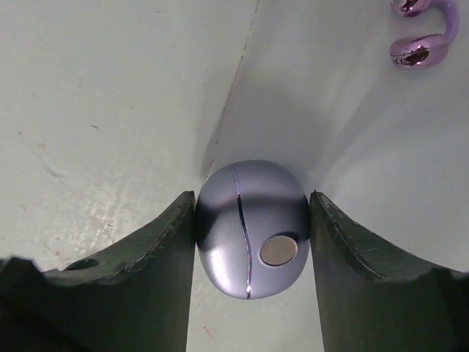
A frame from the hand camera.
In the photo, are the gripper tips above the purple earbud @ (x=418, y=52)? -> nope
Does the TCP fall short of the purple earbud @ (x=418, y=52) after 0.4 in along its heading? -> yep
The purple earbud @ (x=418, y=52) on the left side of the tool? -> nope
